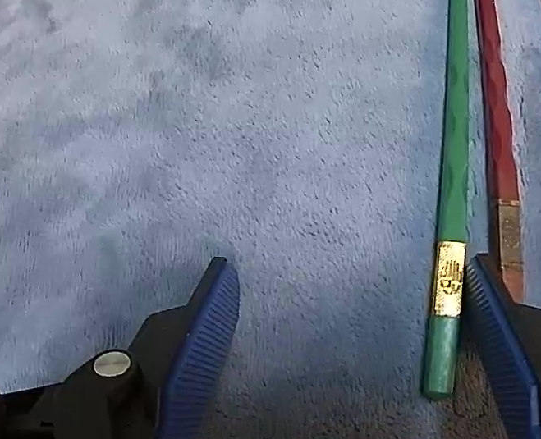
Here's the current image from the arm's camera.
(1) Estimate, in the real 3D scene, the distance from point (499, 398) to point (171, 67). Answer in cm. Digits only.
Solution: 13.3
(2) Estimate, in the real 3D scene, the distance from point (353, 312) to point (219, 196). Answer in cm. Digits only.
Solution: 4.7
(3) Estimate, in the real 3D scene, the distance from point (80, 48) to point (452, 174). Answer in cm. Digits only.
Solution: 13.2
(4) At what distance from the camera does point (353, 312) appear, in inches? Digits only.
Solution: 4.8
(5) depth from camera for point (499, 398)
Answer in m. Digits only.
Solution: 0.087
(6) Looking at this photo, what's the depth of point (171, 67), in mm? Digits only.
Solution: 157
